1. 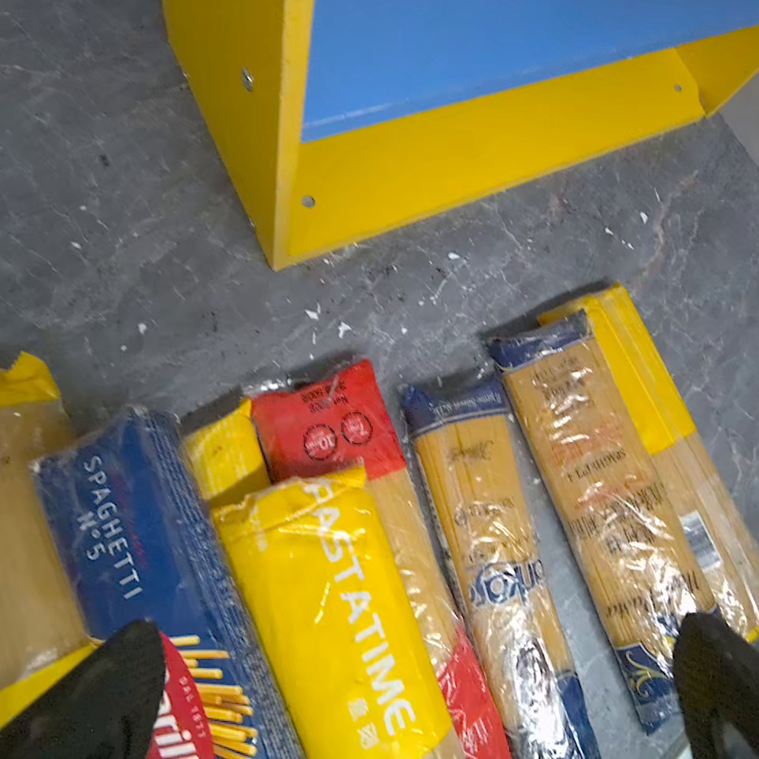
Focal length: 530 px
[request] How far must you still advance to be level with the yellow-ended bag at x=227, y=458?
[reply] 19.5 centimeters from the fingertips.
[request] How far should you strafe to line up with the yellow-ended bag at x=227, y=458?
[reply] Around 11.3 centimeters left.
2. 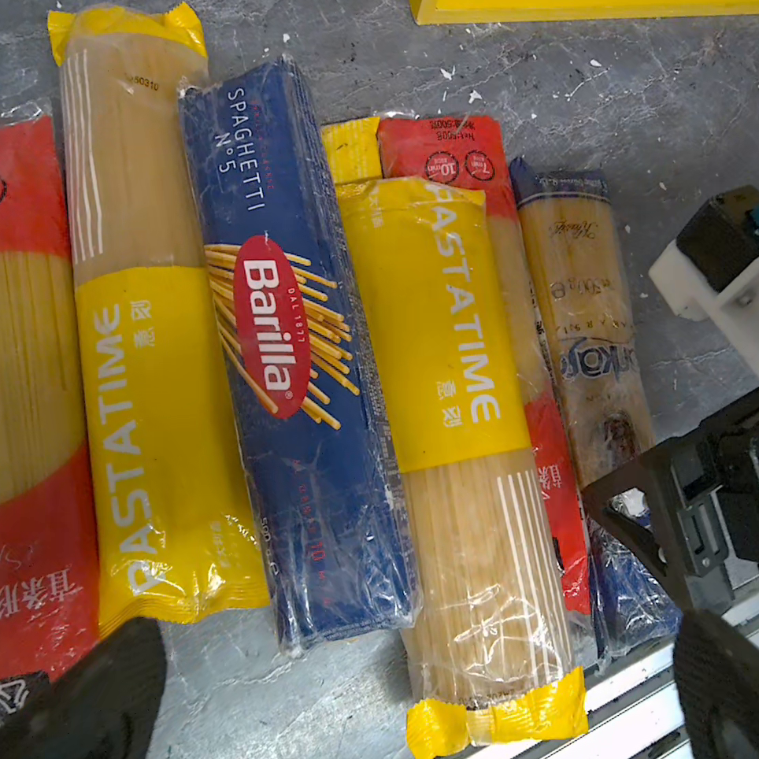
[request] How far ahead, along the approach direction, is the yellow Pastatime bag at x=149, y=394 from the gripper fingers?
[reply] Around 15.6 centimeters forward.
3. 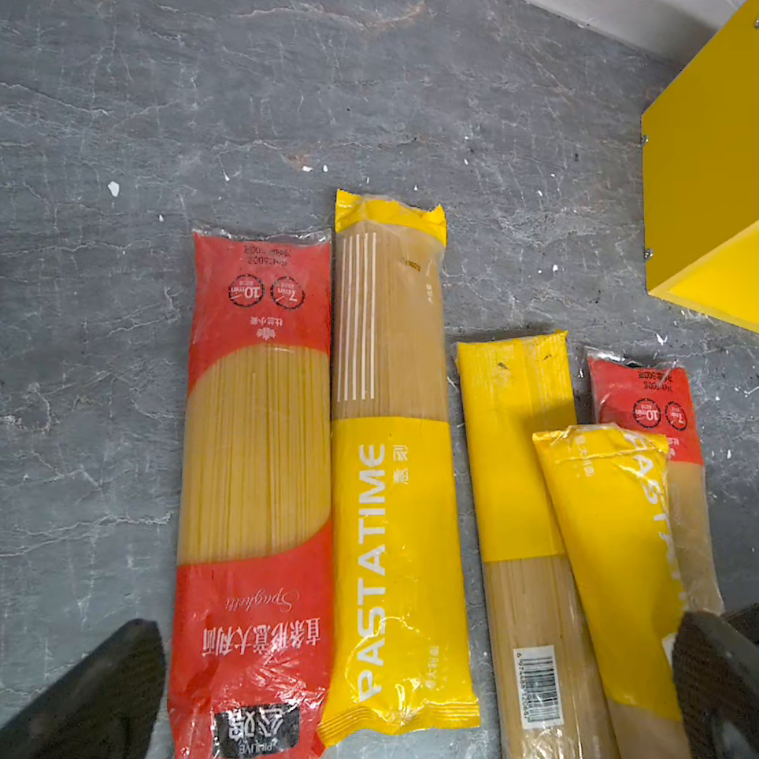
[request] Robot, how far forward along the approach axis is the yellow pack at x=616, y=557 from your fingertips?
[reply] Roughly 17.4 centimeters.
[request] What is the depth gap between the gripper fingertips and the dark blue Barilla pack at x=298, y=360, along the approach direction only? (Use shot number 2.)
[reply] Estimated 14.9 centimeters.
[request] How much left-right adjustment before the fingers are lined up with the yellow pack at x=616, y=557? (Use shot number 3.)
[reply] Roughly 12.2 centimeters right for the yellow pack at x=616, y=557.
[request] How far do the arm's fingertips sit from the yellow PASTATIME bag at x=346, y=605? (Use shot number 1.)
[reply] I estimate 20.8 centimeters.
